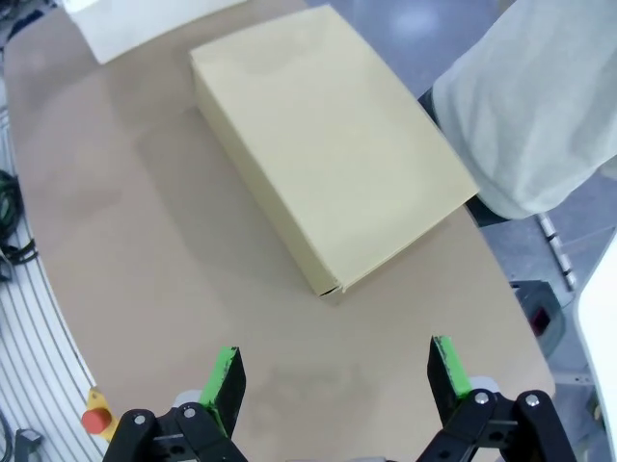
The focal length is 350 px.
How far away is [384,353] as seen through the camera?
1.369 ft

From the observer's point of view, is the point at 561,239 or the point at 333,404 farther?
the point at 561,239

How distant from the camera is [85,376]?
47.2 cm

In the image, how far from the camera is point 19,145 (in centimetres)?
45.5

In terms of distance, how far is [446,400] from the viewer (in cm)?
10.4

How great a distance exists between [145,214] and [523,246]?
5.349ft

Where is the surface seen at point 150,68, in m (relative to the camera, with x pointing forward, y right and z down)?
(0.498, -0.244, -0.286)

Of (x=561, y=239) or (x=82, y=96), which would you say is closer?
(x=82, y=96)

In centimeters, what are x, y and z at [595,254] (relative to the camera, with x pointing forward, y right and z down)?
(145.8, 165.1, 7.1)

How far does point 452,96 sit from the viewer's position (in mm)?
572

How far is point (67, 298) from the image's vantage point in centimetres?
40.7

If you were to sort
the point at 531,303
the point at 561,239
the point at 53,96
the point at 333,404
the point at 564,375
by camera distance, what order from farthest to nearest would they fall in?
the point at 561,239, the point at 531,303, the point at 564,375, the point at 53,96, the point at 333,404

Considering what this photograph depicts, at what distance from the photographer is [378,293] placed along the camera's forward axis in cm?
43.4

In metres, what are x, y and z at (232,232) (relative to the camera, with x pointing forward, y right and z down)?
(0.441, -0.084, -0.012)

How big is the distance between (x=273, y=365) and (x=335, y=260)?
6.62 inches

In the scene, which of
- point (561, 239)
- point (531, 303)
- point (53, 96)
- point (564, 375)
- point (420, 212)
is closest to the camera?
point (420, 212)

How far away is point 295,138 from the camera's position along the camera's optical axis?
0.35 metres

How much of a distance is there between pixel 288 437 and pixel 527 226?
5.268 feet

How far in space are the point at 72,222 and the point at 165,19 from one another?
0.37 metres

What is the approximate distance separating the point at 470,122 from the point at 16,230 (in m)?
0.86

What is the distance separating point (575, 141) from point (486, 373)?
0.36 metres

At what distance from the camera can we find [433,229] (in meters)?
0.46

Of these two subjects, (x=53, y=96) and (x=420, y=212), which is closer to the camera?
(x=420, y=212)
